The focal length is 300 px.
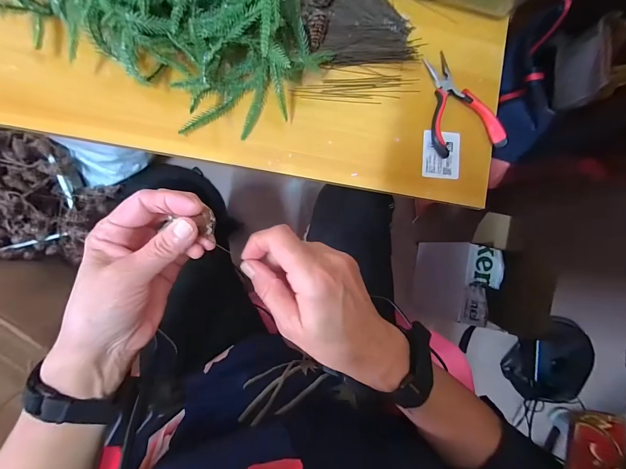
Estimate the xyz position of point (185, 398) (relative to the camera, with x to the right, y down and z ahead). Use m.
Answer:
(-0.136, 0.176, 0.317)

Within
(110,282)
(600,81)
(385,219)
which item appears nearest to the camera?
(110,282)

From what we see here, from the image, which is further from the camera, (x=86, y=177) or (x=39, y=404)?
(x=86, y=177)

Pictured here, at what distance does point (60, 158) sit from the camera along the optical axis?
0.66 meters

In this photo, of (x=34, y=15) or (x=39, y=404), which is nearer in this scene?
(x=39, y=404)

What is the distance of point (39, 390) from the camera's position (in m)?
0.20

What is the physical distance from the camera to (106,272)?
0.633ft

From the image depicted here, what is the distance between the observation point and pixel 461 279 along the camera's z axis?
2.175 ft

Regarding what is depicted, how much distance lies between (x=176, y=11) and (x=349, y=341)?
1.011 feet

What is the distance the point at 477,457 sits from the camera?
0.25 metres

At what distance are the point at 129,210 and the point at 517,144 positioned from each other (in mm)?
669

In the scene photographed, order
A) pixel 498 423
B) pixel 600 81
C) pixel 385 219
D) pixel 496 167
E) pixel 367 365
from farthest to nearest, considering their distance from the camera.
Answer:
pixel 496 167, pixel 600 81, pixel 385 219, pixel 498 423, pixel 367 365

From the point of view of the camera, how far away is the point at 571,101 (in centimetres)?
57.3

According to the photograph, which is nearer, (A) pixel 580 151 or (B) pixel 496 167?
(A) pixel 580 151

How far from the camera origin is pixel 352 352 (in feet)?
0.68

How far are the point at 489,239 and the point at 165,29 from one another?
2.266 feet

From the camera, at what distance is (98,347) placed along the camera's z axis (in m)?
0.19

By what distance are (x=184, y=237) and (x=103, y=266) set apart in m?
0.06

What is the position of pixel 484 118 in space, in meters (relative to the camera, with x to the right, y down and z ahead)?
(0.215, -0.145, 0.372)

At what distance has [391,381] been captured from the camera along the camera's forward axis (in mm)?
220

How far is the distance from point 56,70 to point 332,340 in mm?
409

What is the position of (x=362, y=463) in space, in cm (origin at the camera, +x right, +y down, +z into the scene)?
(4.2, 19.4, 25.1)

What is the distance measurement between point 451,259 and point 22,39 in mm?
787
